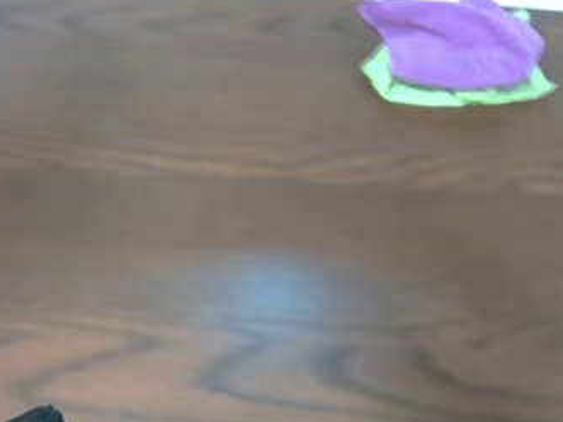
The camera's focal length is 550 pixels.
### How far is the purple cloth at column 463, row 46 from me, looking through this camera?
It's roughly 63.7 cm from the lens.

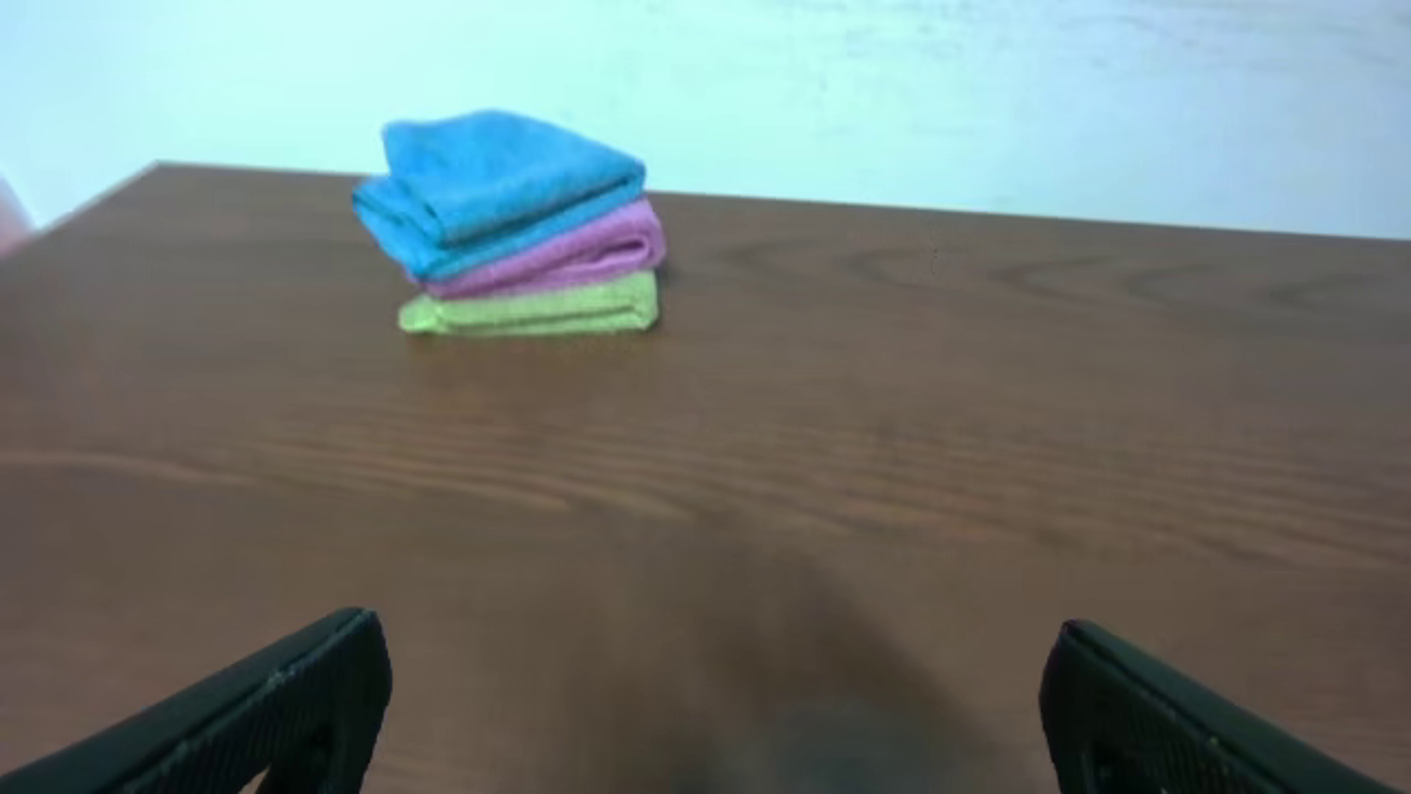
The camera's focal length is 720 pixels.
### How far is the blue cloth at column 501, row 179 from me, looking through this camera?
It's roughly 42.4 cm from the lens.

